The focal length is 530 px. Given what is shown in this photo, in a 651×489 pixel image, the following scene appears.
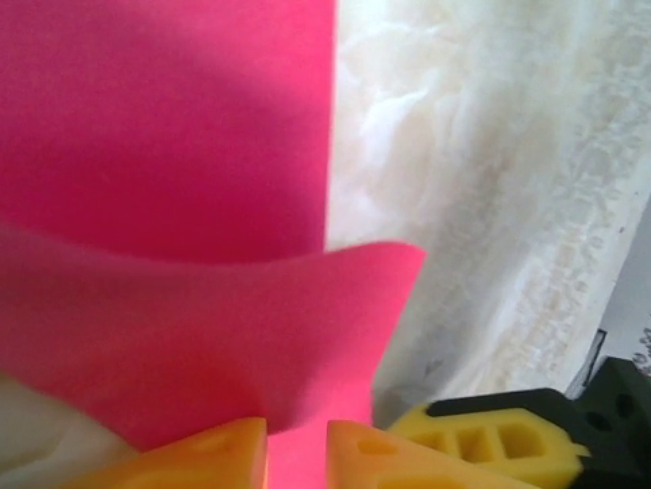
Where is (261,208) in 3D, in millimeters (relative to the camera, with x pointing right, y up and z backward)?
(-10, 6, -82)

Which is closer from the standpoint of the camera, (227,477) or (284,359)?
(227,477)

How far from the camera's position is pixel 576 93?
0.202 meters

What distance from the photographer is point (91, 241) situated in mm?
62

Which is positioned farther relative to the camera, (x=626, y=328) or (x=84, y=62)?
(x=626, y=328)

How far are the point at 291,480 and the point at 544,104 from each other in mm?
142

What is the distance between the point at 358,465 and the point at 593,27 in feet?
0.599

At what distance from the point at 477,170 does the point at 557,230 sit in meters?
0.126

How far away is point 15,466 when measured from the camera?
0.065m

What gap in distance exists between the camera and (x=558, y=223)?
25.5cm

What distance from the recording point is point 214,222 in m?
0.076

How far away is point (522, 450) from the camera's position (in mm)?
123

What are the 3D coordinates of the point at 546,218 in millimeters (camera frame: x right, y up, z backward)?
(94, 11, -233)

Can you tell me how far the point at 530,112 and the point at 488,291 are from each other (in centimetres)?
6.7

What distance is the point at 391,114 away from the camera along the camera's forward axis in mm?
107

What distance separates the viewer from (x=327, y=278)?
9.9 centimetres

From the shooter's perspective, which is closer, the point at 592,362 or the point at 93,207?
the point at 93,207
